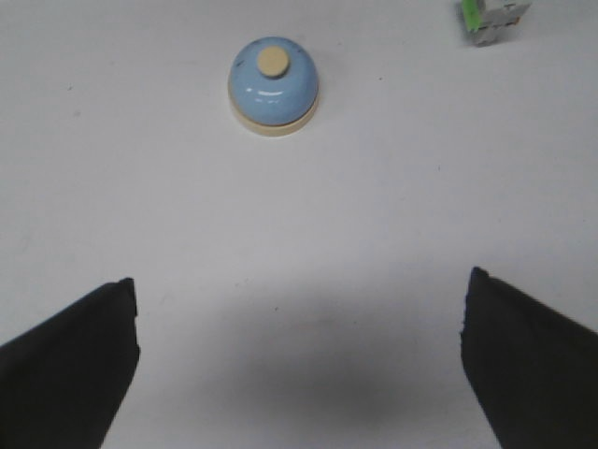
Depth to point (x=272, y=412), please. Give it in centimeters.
27.7 cm
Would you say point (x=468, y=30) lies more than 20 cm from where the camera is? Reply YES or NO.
YES
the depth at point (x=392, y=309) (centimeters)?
29.4 cm
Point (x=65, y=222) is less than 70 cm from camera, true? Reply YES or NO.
YES
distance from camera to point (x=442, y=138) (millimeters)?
323 mm
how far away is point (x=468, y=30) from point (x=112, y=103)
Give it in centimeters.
25.7 cm
